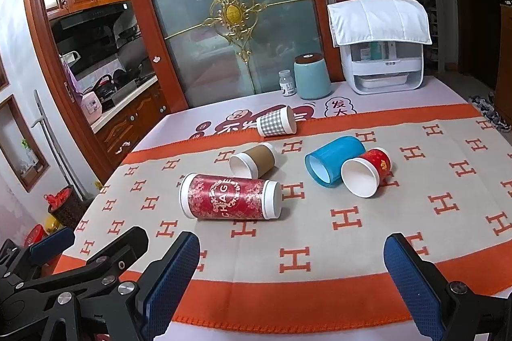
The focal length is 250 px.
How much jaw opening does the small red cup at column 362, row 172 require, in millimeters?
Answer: ~65mm
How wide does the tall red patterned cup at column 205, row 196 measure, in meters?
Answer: ~0.073m
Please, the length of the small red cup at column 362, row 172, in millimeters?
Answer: ~91mm
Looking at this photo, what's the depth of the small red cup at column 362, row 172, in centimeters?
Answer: ~41.3cm
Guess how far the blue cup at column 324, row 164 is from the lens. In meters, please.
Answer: ~0.435m
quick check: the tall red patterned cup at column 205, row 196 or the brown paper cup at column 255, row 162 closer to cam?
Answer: the tall red patterned cup
